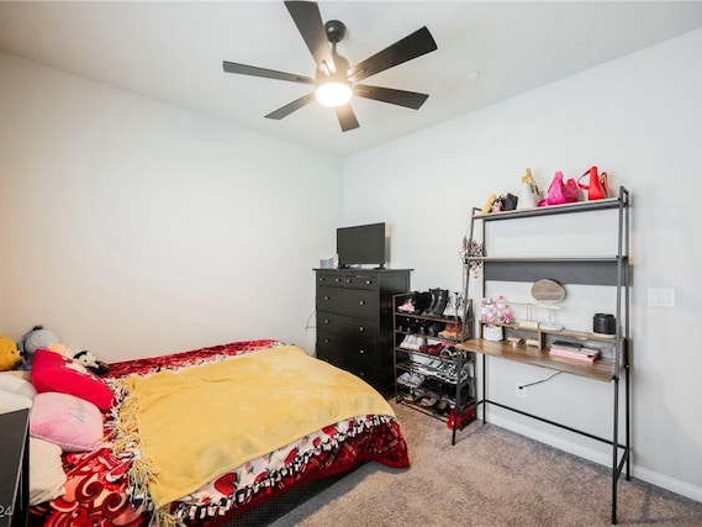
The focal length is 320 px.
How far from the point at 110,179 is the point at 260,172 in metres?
1.39

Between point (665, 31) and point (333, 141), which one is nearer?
point (665, 31)

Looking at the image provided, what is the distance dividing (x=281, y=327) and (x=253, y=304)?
467 millimetres

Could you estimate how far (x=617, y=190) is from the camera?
2.26 meters

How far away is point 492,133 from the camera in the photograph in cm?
285

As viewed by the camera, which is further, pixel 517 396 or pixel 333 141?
pixel 333 141

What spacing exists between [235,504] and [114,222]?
2280mm

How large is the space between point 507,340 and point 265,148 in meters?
3.03

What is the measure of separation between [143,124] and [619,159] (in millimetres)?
3652

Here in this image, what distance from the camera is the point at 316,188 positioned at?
13.1ft

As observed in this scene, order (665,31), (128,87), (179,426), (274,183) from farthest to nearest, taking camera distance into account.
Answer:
(274,183), (128,87), (665,31), (179,426)

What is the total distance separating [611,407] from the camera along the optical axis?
2.28 m

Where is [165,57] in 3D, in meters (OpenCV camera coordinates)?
(-1.28, -1.41, 2.15)

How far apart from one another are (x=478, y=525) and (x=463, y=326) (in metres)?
1.27

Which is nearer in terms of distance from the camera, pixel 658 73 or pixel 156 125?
pixel 658 73

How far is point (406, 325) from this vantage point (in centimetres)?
323

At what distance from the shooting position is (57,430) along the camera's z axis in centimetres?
130

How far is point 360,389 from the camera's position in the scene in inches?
83.5

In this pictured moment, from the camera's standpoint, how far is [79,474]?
1.22 m

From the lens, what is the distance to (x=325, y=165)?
4091mm

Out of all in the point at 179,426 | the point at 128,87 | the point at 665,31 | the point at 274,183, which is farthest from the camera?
the point at 274,183

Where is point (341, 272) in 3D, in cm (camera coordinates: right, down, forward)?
(-12, 10, 352)

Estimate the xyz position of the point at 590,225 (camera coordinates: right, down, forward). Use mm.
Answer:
(1691, -271, 2353)
